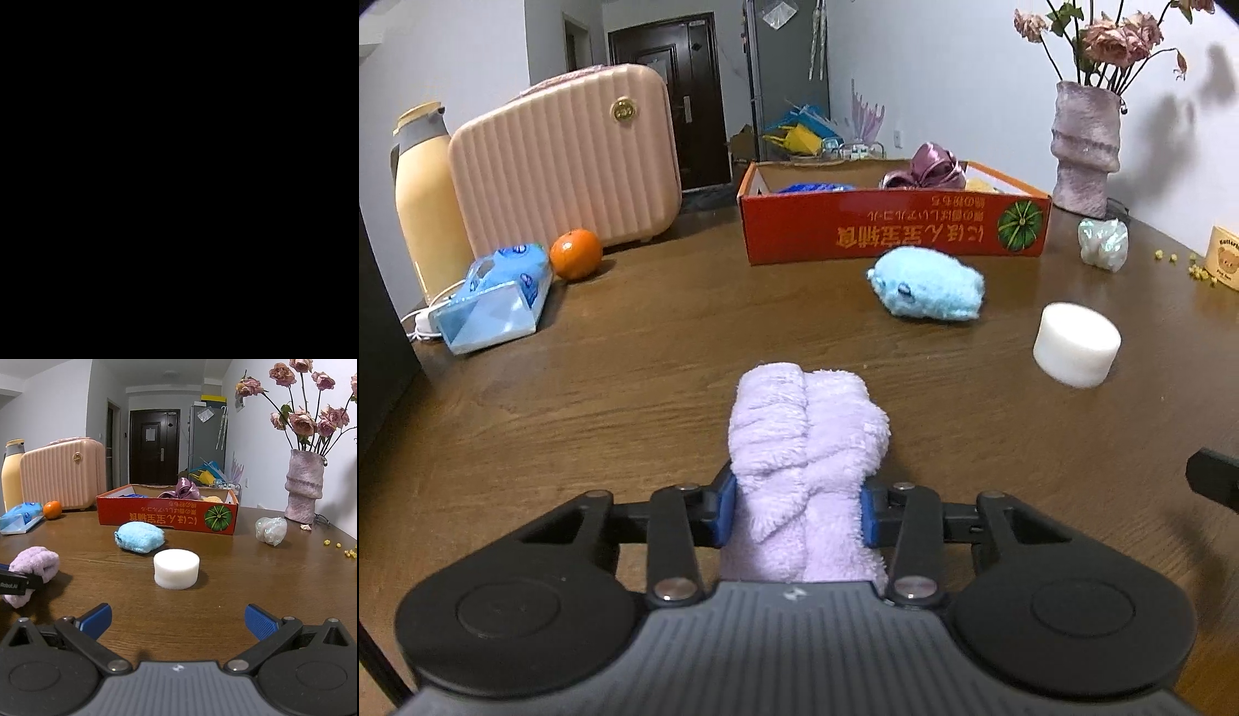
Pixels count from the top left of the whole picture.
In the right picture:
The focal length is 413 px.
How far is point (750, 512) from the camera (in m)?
0.121
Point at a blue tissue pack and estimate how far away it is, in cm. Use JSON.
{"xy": [494, 298], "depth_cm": 29.1}
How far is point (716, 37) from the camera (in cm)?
332.3
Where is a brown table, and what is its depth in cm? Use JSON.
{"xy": [607, 396], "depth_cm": 24.5}
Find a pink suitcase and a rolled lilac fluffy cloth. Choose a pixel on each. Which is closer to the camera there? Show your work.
Pink suitcase: at (569, 154), depth ~ 38.7 cm
Rolled lilac fluffy cloth: at (807, 436), depth ~ 13.6 cm
Comparison: 13.6 < 38.7
Closer to the camera: rolled lilac fluffy cloth
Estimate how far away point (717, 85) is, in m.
3.686
